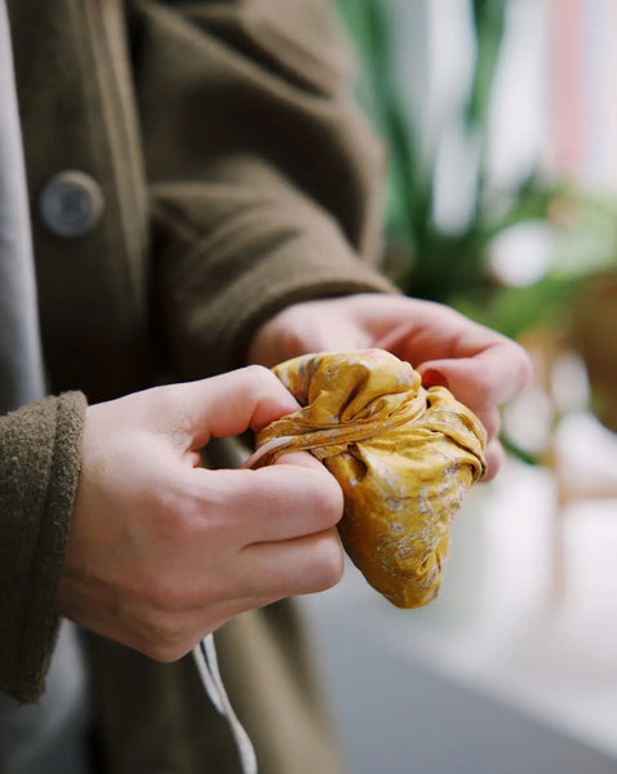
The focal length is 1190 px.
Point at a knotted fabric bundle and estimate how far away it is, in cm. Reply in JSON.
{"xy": [382, 461], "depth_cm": 36.3}
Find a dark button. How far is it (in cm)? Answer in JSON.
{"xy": [71, 203], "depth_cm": 46.7}
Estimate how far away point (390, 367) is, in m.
0.37
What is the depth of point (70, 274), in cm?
47.6
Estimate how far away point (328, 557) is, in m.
0.36
